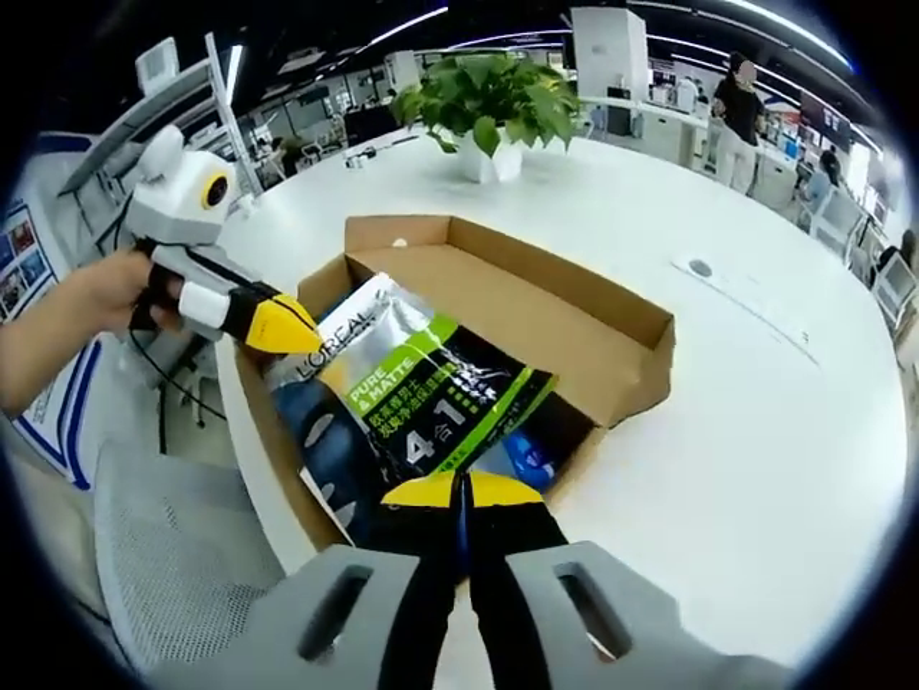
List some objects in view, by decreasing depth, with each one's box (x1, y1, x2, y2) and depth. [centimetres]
green potted plant: [392, 53, 580, 183], 42.5 cm
cardboard box: [237, 216, 675, 549], 22.6 cm

